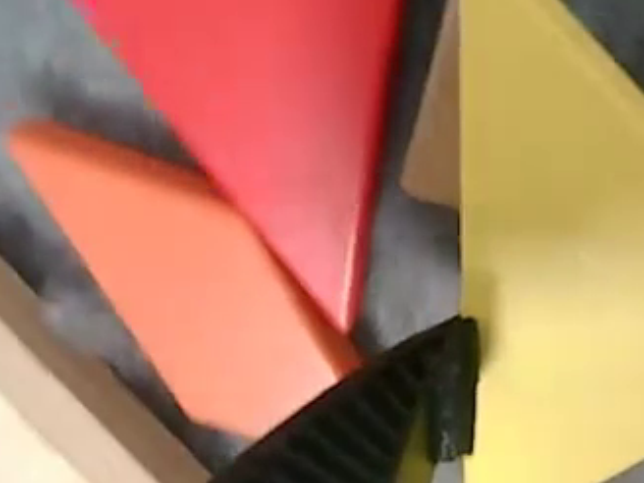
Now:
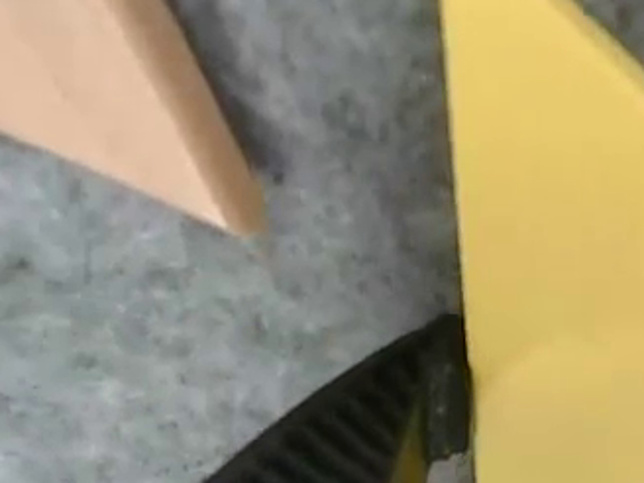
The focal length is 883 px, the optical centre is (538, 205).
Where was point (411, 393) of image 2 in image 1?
on the gripper
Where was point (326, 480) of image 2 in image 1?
on the gripper
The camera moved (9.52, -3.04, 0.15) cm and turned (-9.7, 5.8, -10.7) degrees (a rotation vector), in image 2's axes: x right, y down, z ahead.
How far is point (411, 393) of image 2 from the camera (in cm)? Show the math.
Match in image 1: it moves with the camera, so can't triangulate
Estimated depth ≈ 10.4 cm
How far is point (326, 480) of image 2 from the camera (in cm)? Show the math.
Match in image 1: it moves with the camera, so can't triangulate
Estimated depth ≈ 9.3 cm
